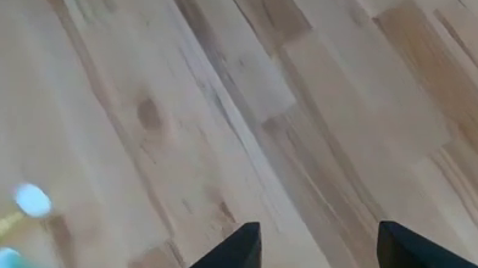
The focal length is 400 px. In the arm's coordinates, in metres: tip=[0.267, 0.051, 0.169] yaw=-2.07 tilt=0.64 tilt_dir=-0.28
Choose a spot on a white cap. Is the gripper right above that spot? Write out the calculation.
White cap: pixel (32, 200)
Going straight down, the gripper lands at: (343, 261)
Gap right in the image ≈ -0.233 m
Gap up in the image ≈ 0.043 m
Image right, in the arm's axes = (cos(yaw), sin(yaw)) = (cos(-2.07), sin(-2.07)) = (-0.479, -0.878)
Image up, in the arm's axes = (-sin(yaw), cos(yaw)) = (0.878, -0.479)
Move = gap right × image right + gap up × image up = -0.233 × (-0.479, -0.878) + 0.043 × (0.878, -0.479) = (0.149, 0.184) m
New position = tip + move = (0.267, 0.051) + (0.149, 0.184) = (0.416, 0.235) m
Length of the move = √(0.149² + 0.184²) = 0.237 m
Lined up (within 0.02 m)? 0.237 ≥ 0.02, so no
